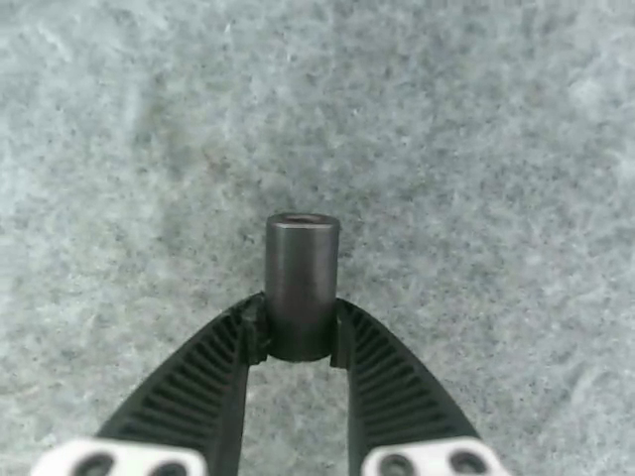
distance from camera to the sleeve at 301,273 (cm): 11.1
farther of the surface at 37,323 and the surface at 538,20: surface at 37,323
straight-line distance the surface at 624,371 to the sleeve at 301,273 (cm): 10.2
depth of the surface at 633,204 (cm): 12.5
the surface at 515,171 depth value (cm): 12.5
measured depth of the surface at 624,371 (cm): 13.2
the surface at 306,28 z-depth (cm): 12.1
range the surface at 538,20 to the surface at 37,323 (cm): 16.8
